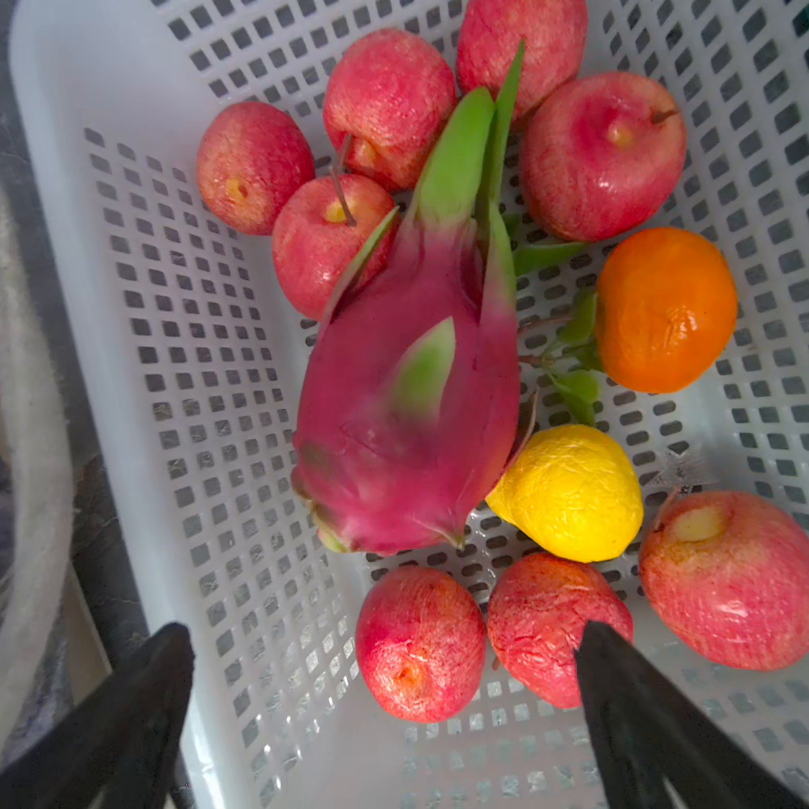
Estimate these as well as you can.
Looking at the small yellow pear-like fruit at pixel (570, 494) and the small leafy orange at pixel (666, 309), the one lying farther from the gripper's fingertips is the small leafy orange.
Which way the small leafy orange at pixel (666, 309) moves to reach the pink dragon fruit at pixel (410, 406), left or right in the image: left.
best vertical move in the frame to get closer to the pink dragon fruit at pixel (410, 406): up
